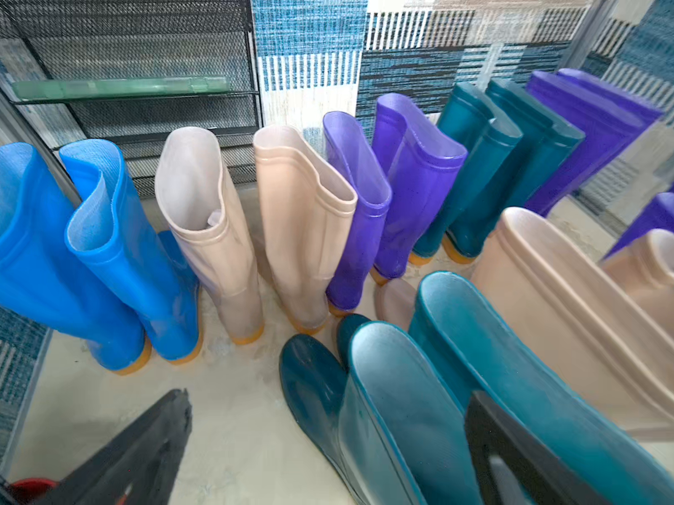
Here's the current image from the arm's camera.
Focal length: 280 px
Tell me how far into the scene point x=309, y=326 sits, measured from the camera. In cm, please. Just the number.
44.3
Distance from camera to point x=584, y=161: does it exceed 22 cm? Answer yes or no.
yes
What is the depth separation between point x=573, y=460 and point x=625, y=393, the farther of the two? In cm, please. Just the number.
3.9
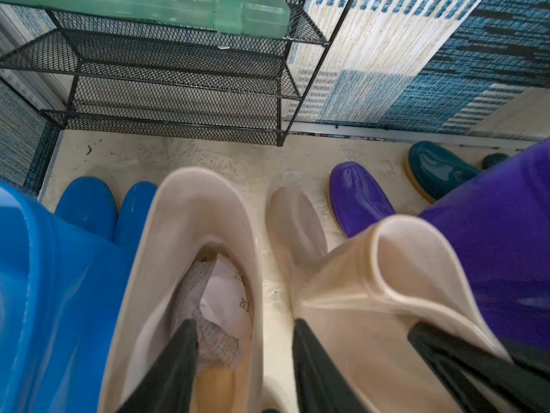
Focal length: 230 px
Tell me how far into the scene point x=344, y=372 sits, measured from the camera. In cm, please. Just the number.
20.0
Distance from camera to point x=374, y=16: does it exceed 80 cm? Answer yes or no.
no
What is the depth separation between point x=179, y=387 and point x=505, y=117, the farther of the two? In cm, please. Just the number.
46.0
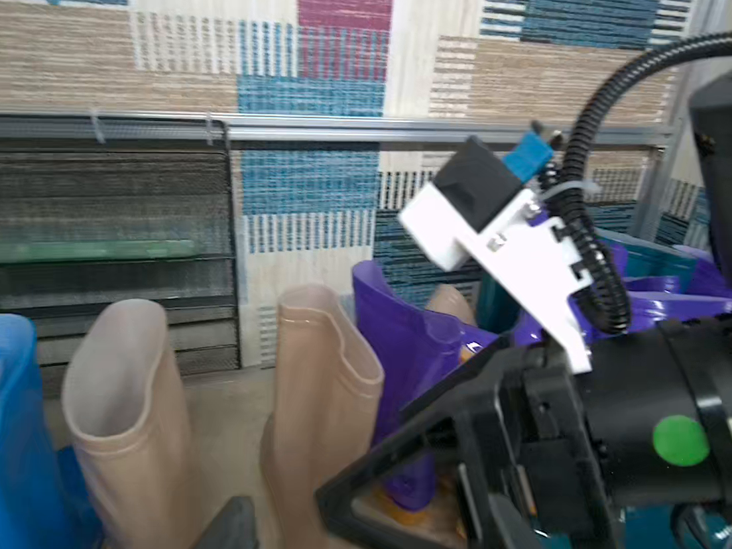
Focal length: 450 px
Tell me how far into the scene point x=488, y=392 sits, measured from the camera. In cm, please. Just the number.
12.7
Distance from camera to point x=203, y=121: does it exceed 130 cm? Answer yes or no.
no
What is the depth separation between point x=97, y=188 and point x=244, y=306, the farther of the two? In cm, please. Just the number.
15.2
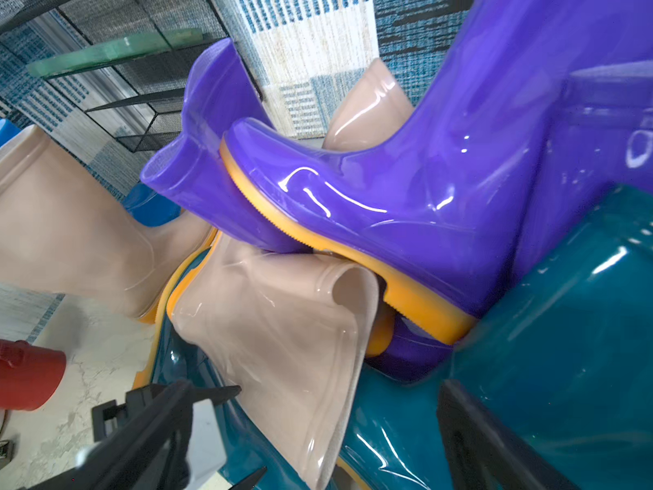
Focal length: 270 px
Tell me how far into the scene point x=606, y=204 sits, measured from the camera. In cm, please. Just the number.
13.2
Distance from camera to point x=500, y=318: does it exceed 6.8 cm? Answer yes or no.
yes
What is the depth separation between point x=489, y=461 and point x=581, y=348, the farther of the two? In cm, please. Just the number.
6.7
